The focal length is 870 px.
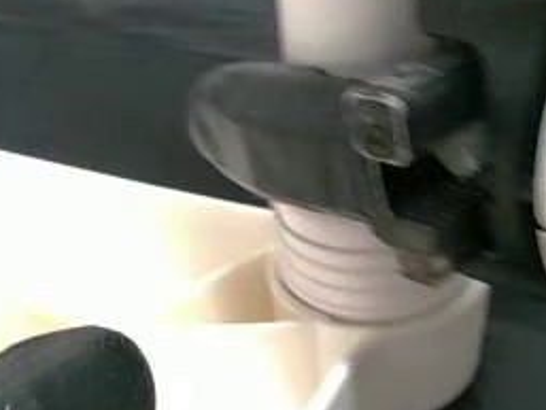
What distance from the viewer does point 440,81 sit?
0.131 meters

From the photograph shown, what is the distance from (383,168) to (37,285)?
12.5 cm

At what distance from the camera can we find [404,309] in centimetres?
18.3

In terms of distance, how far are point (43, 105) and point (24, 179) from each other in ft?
0.340

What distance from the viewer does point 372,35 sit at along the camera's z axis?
0.159 meters

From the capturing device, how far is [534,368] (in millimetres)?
216

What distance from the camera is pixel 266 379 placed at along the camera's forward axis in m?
0.195

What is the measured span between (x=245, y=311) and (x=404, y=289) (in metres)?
0.044

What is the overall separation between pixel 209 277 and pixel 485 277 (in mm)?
81

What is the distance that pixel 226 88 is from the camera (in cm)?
17.3

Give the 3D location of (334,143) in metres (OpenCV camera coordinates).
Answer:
(0.010, -0.010, 0.144)

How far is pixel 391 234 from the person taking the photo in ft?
0.465

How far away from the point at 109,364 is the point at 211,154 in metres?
0.094

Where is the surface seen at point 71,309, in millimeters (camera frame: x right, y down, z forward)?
(-51, 27, 224)

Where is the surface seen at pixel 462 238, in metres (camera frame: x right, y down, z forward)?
(0.030, 0.005, 0.136)

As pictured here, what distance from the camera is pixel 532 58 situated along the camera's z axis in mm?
126

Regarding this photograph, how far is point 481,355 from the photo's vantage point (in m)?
0.221
